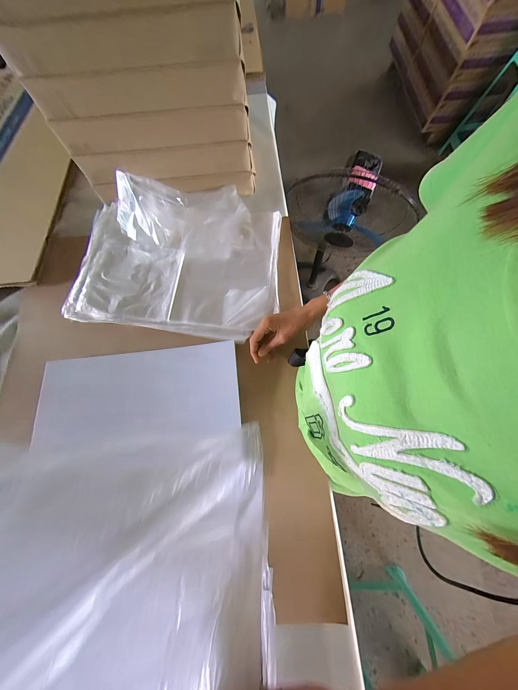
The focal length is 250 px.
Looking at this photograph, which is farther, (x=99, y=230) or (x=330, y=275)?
(x=330, y=275)

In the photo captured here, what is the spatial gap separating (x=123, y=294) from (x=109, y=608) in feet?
1.660

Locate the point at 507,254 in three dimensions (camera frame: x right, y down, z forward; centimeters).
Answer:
(13.6, -5.0, 13.6)

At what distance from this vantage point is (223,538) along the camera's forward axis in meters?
0.284

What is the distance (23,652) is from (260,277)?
0.567 metres

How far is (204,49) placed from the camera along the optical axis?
40.9 cm

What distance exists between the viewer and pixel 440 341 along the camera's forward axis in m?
0.166

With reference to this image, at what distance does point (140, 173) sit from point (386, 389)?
69.0cm

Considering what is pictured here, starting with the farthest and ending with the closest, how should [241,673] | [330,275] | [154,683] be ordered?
[330,275]
[241,673]
[154,683]

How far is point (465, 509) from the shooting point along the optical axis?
150 millimetres

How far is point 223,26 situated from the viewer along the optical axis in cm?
39.1

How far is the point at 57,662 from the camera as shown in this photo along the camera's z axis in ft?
0.668

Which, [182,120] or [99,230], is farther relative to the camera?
[99,230]

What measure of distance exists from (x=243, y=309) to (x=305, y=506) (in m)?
0.385

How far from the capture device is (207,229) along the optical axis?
59.1cm

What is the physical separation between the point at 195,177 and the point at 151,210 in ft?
0.434

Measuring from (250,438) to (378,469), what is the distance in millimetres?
175

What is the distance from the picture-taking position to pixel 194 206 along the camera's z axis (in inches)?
24.40

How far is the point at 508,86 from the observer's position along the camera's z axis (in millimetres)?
1633

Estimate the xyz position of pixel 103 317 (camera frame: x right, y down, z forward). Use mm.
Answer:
(-333, -58, 529)

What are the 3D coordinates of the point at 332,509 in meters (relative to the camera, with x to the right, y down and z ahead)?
(0.125, 0.281, 0.423)

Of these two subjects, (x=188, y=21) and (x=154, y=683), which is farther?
(x=188, y=21)

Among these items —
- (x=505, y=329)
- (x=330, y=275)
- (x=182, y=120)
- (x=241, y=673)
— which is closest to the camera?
(x=505, y=329)
